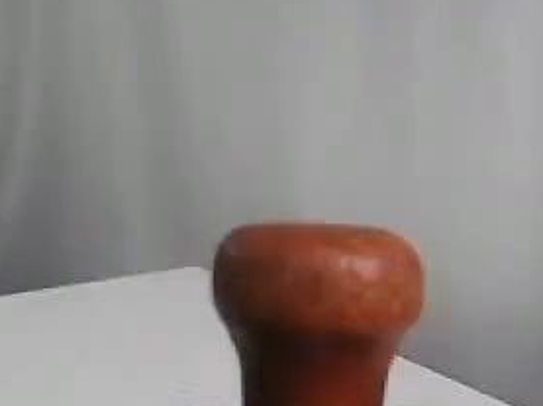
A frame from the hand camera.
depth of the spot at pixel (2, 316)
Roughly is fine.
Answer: ~0.99m
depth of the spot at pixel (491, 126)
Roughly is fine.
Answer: ~0.84m
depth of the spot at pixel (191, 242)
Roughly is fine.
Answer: ~1.20m
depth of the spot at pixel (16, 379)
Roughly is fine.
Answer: ~0.82m
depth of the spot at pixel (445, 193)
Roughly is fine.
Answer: ~0.89m
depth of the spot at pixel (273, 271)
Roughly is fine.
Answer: ~0.11m
